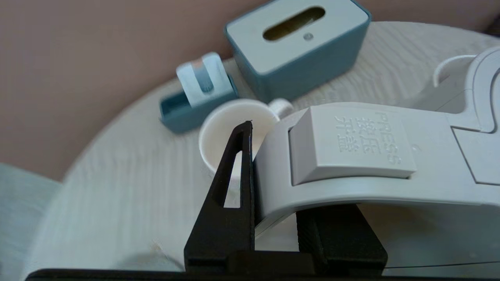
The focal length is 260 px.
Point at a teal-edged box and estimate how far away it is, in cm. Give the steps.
Location: (183, 117)
Opposite edges: (160, 120), (237, 92)
Apparent size = √((237 − 160)² + (120 − 92)²) = 82 px
Actual size ≈ 12.1 cm
Distance from the camera = focal length × actual size ÷ apparent size = 260 × 12.1 ÷ 82 = 38.4 cm
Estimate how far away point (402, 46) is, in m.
0.444
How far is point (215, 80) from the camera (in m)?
0.405
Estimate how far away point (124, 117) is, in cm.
45.4
